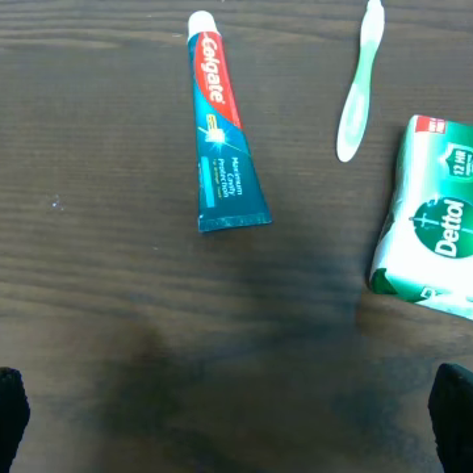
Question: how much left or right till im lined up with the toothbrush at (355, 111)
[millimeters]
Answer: 74 to the right

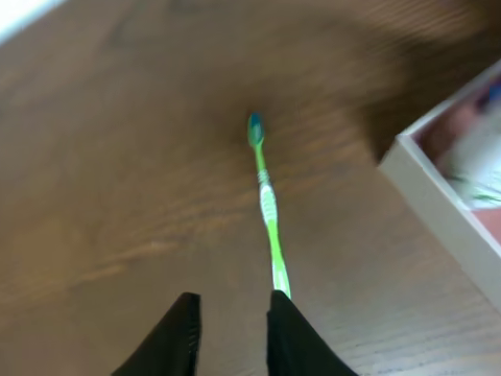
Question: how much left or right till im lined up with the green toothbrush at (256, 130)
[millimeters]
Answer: 30 to the right

